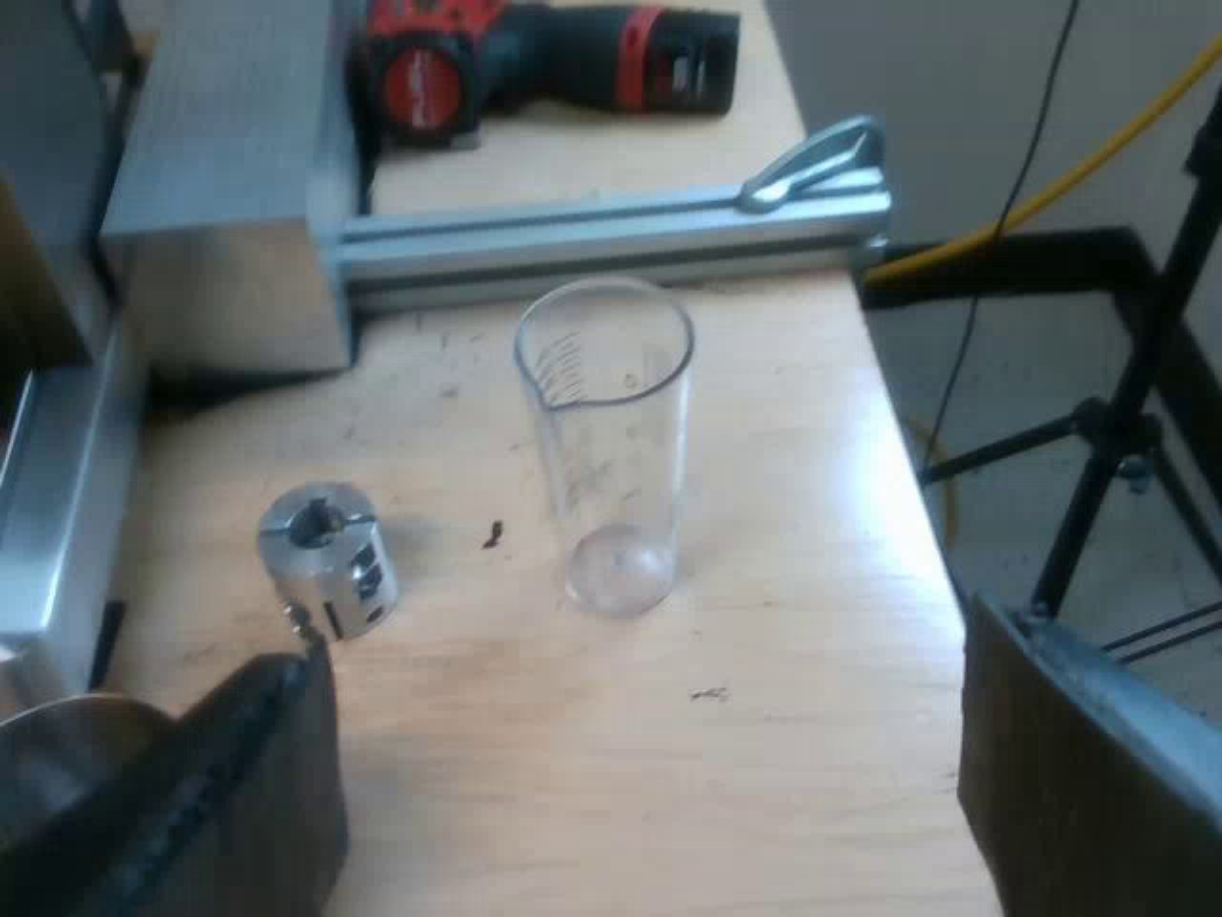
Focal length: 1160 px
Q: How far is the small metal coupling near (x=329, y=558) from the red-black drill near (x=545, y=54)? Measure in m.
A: 0.342m
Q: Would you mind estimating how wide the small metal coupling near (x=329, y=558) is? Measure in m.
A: 0.038m
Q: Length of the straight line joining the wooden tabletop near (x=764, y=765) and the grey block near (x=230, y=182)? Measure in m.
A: 0.301m
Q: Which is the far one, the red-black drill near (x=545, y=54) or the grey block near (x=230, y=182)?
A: The red-black drill
